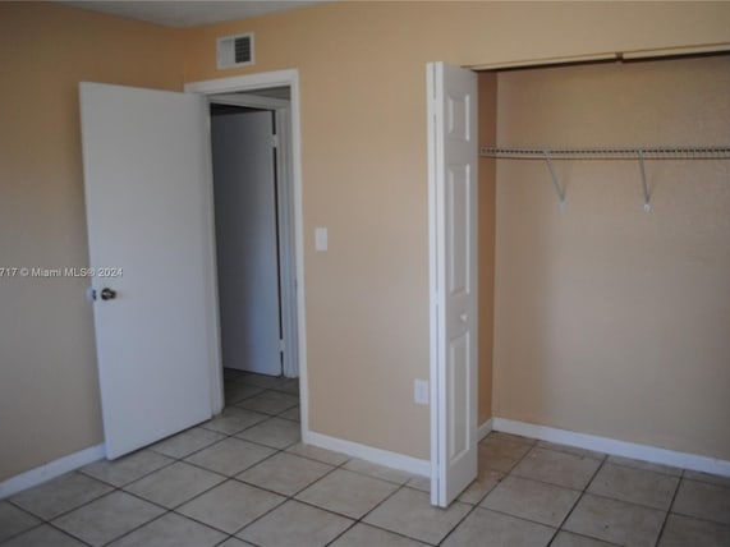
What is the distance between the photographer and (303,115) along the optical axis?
11.5 feet

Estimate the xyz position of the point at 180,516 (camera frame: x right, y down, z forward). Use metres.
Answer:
(-0.85, 1.12, 2.96)

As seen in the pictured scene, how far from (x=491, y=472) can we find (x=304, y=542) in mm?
1095

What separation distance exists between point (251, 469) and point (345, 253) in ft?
4.13

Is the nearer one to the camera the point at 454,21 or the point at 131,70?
the point at 454,21

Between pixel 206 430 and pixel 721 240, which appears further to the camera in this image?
pixel 206 430

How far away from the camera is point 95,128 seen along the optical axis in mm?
3319

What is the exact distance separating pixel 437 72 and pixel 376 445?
197 centimetres

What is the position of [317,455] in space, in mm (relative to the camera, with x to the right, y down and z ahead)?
(-265, 1019, 3597)

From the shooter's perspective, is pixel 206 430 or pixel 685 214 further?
pixel 206 430

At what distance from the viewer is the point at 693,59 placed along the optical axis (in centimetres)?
305

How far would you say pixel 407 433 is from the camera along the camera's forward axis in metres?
3.38

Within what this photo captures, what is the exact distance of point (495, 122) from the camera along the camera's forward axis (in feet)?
11.7

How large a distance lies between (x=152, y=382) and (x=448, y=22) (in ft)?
8.24

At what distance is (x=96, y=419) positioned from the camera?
3.56 m

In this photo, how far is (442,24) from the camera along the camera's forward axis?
301cm

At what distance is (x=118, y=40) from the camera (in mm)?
3577

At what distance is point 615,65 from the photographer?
3232 millimetres

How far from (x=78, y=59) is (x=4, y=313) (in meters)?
1.37

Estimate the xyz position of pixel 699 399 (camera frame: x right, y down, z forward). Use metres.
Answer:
(1.69, 0.64, 3.24)

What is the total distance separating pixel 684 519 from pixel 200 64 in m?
3.51
